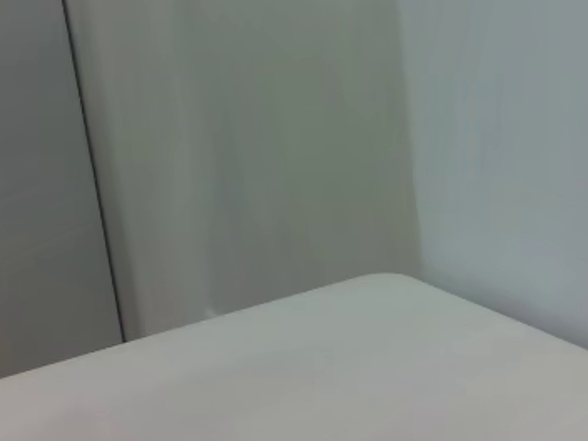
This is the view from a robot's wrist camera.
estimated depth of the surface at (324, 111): 1.061 metres
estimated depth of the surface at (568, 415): 0.570 metres
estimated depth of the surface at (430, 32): 0.727 metres
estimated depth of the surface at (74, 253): 2.134 metres
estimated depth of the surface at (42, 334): 2.194 metres
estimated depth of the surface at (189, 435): 0.595 metres
